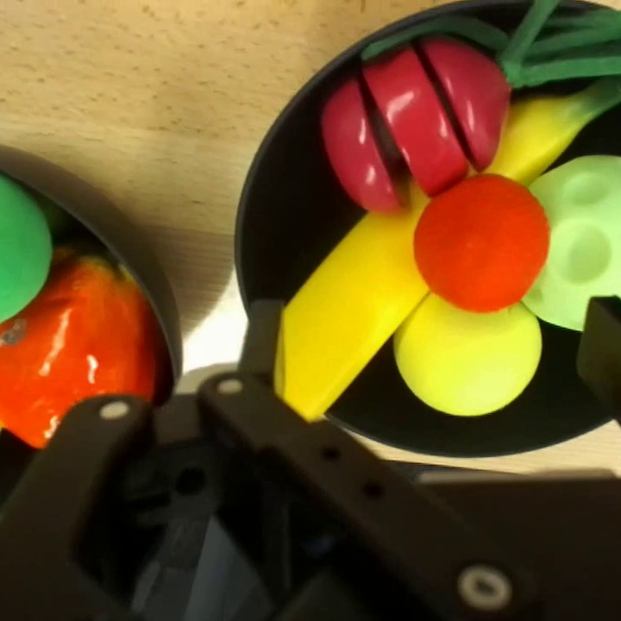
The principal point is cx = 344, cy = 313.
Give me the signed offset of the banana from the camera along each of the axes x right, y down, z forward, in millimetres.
(3, -1, 231)

